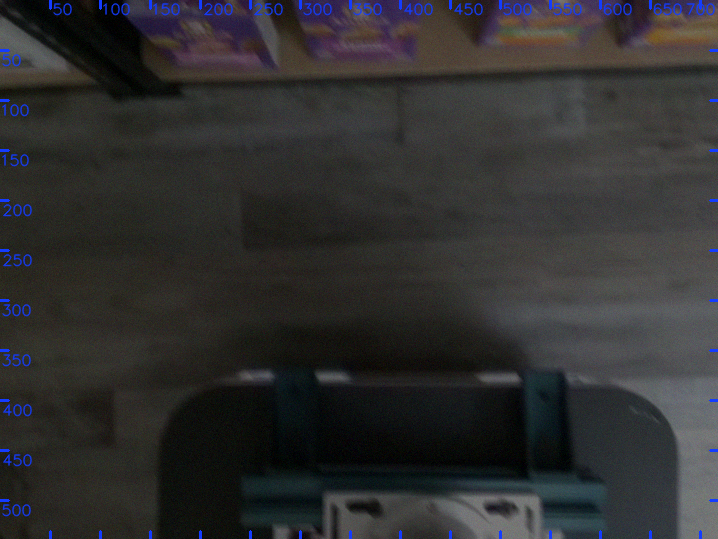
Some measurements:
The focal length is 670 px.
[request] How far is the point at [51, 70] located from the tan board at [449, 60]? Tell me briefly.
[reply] About 0.539 m, straight-line.
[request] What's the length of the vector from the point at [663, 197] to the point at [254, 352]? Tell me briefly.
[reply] 0.633 m or so.
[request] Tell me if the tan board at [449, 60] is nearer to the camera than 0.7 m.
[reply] No.
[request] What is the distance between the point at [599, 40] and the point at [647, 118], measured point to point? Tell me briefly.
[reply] Just about 0.141 m.
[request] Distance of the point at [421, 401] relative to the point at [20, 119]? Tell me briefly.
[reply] 0.752 m
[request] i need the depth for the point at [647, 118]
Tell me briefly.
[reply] Roughly 0.982 m.
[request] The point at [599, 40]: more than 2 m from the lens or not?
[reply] No.
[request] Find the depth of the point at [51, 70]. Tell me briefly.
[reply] 0.922 m from the camera.
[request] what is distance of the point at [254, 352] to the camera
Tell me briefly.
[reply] Around 0.992 m.
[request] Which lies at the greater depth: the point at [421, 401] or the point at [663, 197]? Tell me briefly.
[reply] The point at [663, 197], I'd say.
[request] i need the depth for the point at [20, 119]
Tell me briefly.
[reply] About 1.007 m.
